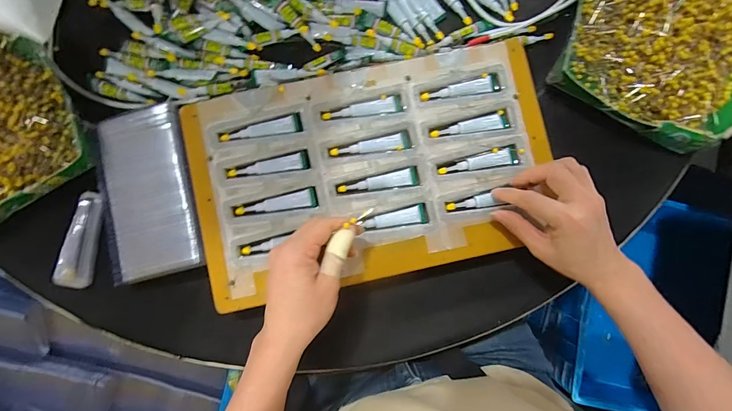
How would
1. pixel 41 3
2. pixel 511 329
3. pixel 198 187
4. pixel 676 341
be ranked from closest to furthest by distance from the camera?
pixel 41 3 < pixel 676 341 < pixel 198 187 < pixel 511 329

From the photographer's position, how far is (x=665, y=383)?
0.301m

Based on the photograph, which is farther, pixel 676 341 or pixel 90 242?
pixel 90 242

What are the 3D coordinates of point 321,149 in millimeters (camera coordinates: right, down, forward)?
(-49, -61, 380)

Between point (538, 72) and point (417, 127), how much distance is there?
0.181 meters

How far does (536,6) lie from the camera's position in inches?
17.43

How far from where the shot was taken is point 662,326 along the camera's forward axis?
30.4cm

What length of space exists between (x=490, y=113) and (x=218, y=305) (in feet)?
1.173

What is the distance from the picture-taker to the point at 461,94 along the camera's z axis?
39.4 centimetres

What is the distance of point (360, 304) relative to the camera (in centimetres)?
41.7

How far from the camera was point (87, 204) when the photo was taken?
39.8cm

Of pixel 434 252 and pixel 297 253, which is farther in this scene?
pixel 434 252

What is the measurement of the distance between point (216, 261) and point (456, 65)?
0.336 metres

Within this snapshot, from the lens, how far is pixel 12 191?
1.262 ft

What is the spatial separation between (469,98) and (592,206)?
167mm

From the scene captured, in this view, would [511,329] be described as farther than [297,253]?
Yes

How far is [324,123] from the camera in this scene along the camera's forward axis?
1.268 feet

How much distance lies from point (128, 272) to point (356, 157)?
277 millimetres

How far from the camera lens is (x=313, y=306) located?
11.15 inches

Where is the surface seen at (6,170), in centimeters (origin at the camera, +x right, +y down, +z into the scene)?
(-38.8, -3.8, 37.9)

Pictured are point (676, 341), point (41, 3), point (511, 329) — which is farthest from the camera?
point (511, 329)

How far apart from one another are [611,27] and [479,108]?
0.681ft

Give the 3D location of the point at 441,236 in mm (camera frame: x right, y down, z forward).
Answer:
(81, 33, 375)
